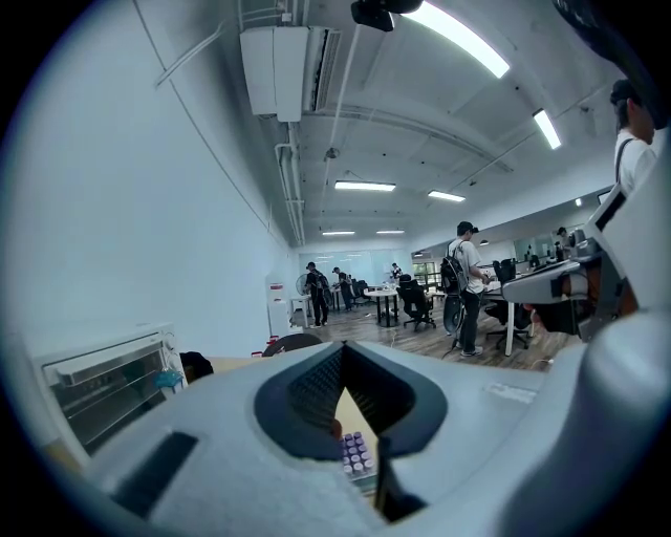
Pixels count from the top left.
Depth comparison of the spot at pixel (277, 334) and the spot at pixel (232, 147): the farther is the spot at pixel (277, 334).
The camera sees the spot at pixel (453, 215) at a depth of 4.57 m.
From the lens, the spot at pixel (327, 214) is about 5.15 m away.
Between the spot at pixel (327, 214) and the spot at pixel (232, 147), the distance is 4.08 m.
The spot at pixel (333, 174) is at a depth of 3.56 m.
